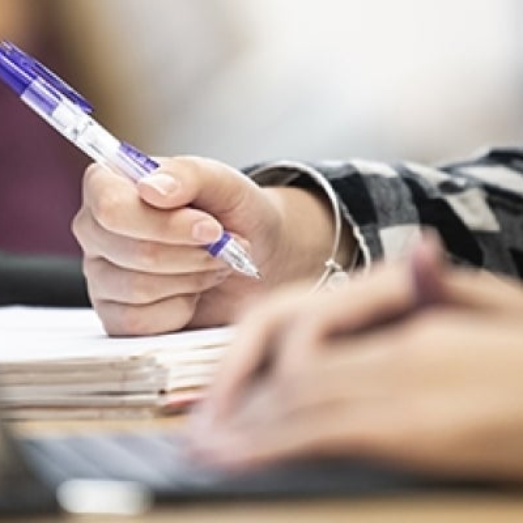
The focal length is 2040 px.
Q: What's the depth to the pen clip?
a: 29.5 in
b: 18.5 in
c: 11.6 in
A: a
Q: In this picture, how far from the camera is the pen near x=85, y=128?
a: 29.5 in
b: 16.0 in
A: a
